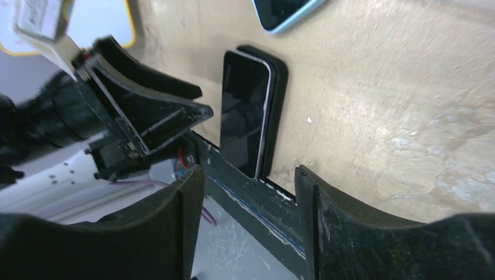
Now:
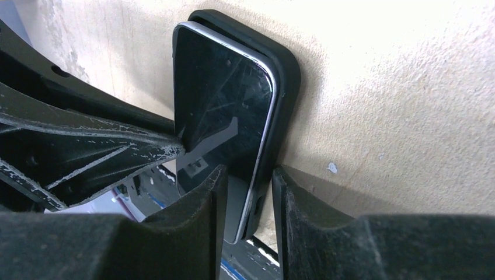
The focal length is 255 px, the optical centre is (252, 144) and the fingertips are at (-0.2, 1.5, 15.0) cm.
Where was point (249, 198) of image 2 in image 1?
[261, 146]
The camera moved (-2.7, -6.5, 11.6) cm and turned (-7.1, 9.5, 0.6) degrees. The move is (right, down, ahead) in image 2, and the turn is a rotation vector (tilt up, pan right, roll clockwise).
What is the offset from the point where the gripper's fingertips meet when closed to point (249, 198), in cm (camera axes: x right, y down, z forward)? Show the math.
Match in image 1: (261, 146)
Lens distortion: small
Without the rotation = (261, 146) rotated by (7.1, -9.5, -0.6) degrees = (218, 114)
Disparity in y = 114 - 198 = -84 px
Pixels from centre = 114 - 144 = -30 px
Depth = (focal length × move down - pixels from centre × move ahead) / disparity = (255 × (-6.5) - (-30) × 11.6) / (-84) = (-1657.5 - (-348)) / (-84) = -1309.5 / (-84) = 15.6 cm
Right of the camera = (x - centre x) × depth / focal length = (249 - 252) × 15.6 / 255 = -0.2 cm
Down from the camera = (y - centre y) × depth / focal length = (198 - 144) × 15.6 / 255 = 3.3 cm
Offset = (right, down, depth) - fingertips = (-0.2, 3.3, 15.6) - (-0.2, 1.5, 15.0) = (0.0, 1.8, 0.6) cm
If I closed now, would that point be between the fingertips? maybe
